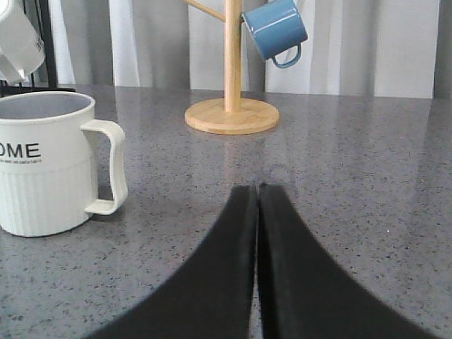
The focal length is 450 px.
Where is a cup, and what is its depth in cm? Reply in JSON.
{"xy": [39, 161], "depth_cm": 33.1}
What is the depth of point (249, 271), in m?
0.076
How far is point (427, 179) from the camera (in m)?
0.461
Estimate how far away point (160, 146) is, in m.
0.533
